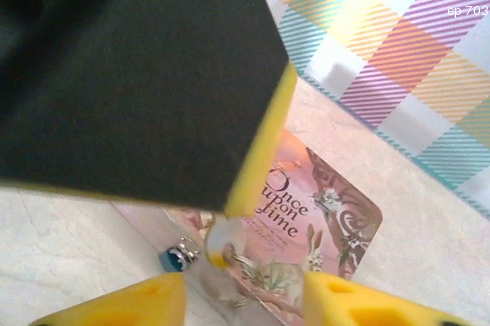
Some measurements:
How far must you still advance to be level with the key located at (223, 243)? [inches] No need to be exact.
6 inches
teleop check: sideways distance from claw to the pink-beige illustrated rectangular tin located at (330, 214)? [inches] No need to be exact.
4 inches right
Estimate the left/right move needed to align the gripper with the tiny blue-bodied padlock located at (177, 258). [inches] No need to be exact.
2 inches left
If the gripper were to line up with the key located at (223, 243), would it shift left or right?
left
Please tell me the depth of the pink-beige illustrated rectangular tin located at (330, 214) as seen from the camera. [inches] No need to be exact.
13 inches
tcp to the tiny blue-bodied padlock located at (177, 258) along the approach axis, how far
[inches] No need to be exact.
6 inches
